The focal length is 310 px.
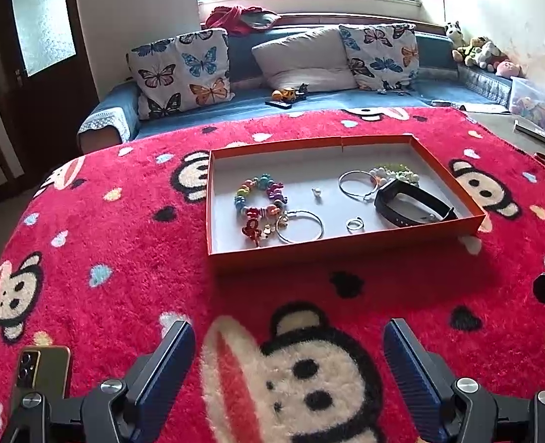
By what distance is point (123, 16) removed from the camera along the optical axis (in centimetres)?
145.0

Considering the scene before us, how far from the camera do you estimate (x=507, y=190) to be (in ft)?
1.15

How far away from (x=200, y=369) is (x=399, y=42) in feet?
7.17

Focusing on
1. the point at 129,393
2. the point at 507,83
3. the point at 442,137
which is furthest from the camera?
the point at 507,83

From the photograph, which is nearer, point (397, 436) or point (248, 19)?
point (397, 436)

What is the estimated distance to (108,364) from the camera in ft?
0.69

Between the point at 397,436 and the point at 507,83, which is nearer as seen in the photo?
the point at 397,436

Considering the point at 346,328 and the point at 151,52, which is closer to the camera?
the point at 346,328

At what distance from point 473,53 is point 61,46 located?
3088 millimetres

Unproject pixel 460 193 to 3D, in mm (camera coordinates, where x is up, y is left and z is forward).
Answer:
(38, -230, 324)

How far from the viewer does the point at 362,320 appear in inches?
9.15

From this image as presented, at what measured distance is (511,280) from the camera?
243 millimetres

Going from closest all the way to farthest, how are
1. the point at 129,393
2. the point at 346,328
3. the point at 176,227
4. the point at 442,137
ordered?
1. the point at 129,393
2. the point at 346,328
3. the point at 176,227
4. the point at 442,137

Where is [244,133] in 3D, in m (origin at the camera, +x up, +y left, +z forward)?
(0.152, 0.048, 0.509)

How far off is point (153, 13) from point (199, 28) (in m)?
0.33

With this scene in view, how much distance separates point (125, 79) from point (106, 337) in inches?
77.75

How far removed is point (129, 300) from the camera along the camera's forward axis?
263 mm

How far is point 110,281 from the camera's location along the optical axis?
0.28m

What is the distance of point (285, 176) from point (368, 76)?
1.67 m

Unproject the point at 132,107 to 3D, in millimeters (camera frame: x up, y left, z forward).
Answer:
(599, 730, 1390)

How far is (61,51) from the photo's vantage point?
1.64 meters

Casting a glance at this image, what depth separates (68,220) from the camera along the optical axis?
0.37 m

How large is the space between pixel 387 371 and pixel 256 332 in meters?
0.11
